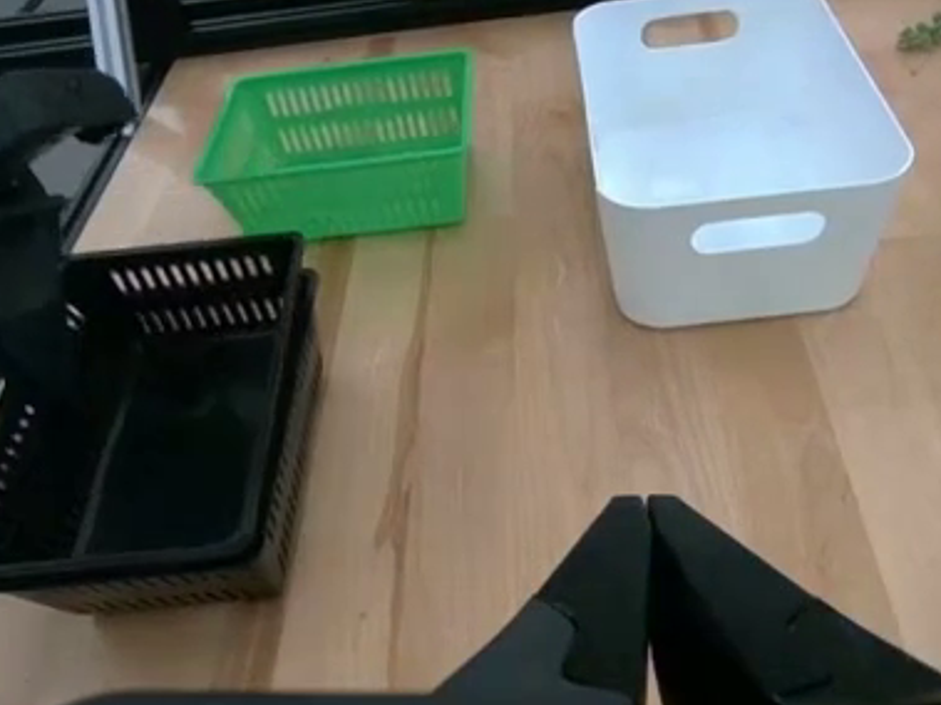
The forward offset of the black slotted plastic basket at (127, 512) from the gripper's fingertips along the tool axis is 21.1 centimetres.
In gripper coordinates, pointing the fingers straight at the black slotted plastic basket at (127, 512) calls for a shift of 20.2 centimetres to the left and 11.8 centimetres down.
